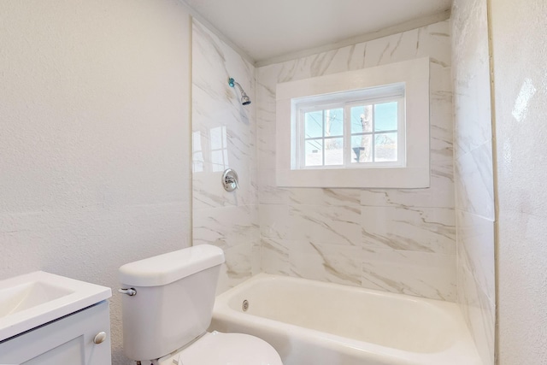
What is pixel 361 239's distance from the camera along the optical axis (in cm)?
192

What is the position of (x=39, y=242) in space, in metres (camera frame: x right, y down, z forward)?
(-0.85, 0.22, 0.96)

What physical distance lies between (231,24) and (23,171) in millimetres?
1487

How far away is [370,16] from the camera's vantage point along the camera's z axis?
1.73 metres

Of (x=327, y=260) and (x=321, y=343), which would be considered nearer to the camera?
(x=321, y=343)

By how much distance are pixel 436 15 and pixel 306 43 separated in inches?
34.0

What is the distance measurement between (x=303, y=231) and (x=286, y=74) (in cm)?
130

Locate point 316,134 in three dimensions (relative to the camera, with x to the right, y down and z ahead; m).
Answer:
(0.37, -0.41, 2.25)

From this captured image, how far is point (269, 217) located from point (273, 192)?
8.5 inches

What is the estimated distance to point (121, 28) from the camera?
4.11 feet

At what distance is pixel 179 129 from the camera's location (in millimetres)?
1555

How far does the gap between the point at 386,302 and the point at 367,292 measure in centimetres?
13

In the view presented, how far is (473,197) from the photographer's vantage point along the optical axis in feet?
4.04

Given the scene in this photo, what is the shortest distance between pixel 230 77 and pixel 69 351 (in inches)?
71.3

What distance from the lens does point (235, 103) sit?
204 centimetres

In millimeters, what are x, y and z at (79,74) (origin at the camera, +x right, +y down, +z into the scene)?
(-796, -441, 1078)

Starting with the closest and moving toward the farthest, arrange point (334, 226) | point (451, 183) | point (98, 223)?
1. point (98, 223)
2. point (451, 183)
3. point (334, 226)

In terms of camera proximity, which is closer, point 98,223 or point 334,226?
point 98,223

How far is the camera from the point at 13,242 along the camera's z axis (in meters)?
0.89

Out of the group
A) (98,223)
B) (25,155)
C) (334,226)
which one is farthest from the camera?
(334,226)

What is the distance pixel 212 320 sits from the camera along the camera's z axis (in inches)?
60.7

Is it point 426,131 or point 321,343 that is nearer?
point 321,343

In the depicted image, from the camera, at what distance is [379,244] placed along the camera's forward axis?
73.7 inches
